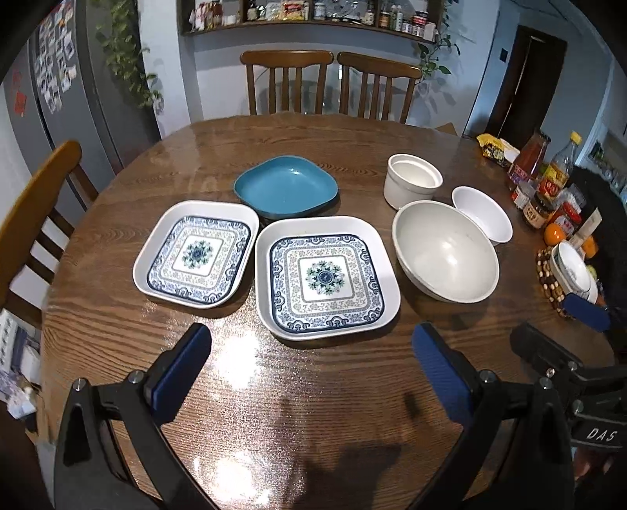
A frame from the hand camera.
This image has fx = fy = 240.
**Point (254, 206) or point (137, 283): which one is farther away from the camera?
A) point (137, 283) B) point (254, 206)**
B)

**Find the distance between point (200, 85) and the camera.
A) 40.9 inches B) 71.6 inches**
A)

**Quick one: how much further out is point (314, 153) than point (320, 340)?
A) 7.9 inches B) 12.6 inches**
A)

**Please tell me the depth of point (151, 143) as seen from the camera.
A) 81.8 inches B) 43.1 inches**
B)

